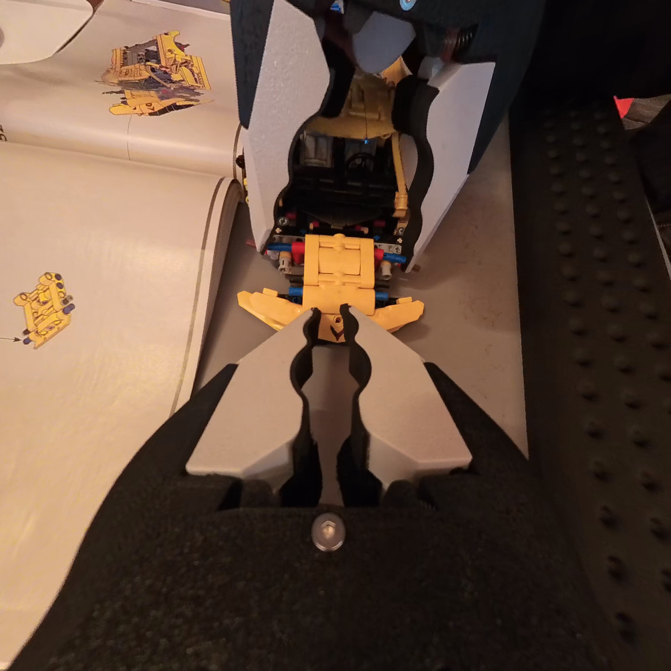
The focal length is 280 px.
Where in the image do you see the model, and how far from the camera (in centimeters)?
(337, 268), 16.0 centimeters

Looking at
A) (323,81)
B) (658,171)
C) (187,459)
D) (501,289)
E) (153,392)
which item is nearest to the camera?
(187,459)

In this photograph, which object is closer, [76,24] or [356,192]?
[356,192]

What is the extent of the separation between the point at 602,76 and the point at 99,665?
1.466 feet

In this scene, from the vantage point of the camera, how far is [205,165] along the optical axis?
20.1 centimetres

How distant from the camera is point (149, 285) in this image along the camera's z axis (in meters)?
0.166

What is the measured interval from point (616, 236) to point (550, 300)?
0.083m

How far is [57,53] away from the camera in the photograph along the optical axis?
25.3 cm

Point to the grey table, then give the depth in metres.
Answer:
(461, 326), 0.200 metres

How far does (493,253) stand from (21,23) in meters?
0.476

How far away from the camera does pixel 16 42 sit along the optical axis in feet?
0.822

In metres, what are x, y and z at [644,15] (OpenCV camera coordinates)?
(0.232, -0.241, 0.212)

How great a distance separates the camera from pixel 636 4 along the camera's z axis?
0.206 metres

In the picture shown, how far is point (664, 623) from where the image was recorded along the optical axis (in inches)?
5.01

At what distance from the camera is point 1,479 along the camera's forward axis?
0.442 ft

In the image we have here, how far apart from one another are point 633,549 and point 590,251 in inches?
7.38

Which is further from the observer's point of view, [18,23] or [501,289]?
[18,23]

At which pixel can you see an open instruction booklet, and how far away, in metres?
(109,254), 0.167 metres

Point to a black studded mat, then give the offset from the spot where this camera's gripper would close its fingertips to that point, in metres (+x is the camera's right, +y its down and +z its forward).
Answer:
(588, 326), offset (0.167, 0.009, 0.033)

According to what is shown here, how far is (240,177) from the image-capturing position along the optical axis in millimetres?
205

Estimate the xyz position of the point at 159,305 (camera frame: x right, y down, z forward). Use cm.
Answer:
(-10.3, -1.7, 16.5)
